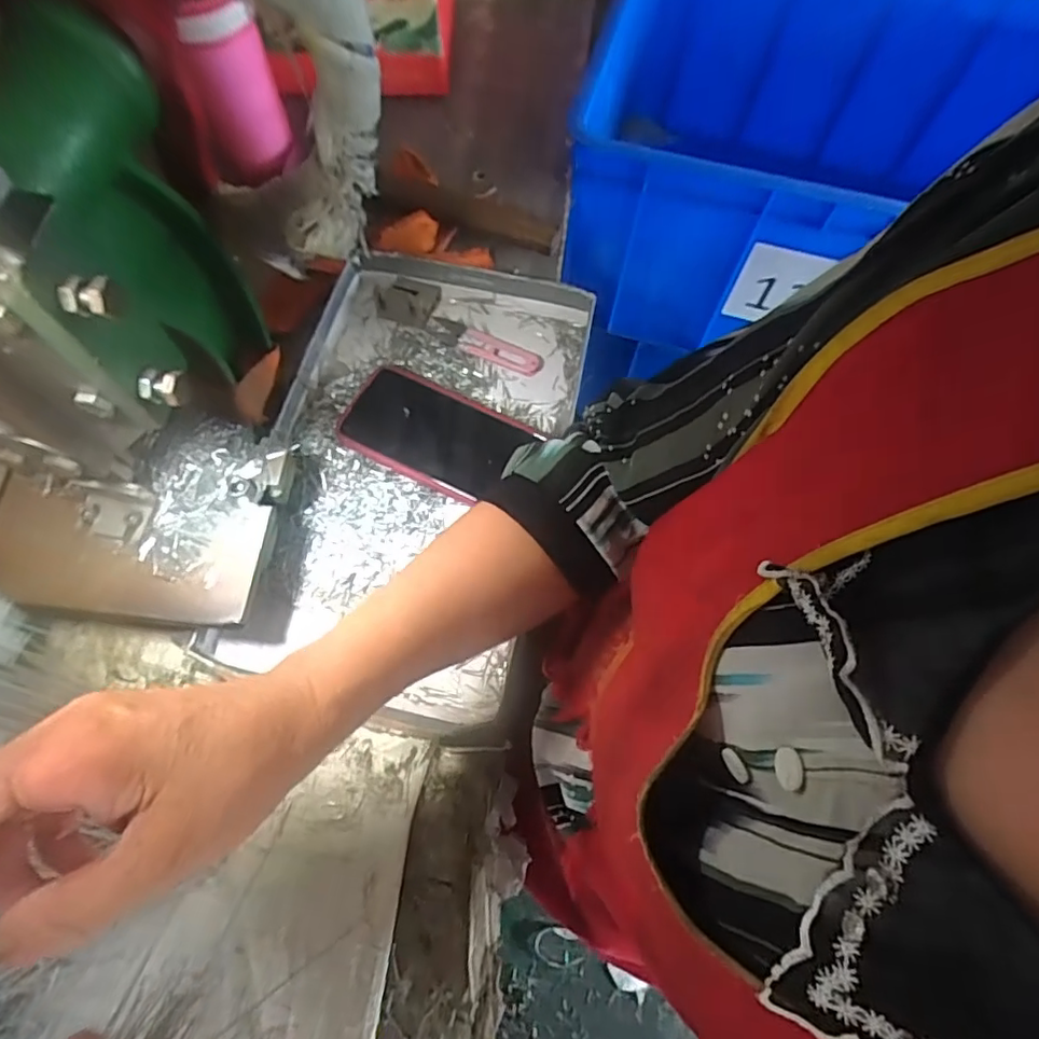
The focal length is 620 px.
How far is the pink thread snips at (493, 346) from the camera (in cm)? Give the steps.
Edges: (431, 323), (540, 370)
Real size ≈ 9.9 cm
Size in pixels = √((540 − 431)² + (370 − 323)²) = 119 px
Distance = focal length × real size ÷ size in pixels = 620 × 9.9 ÷ 119 = 51.6 cm
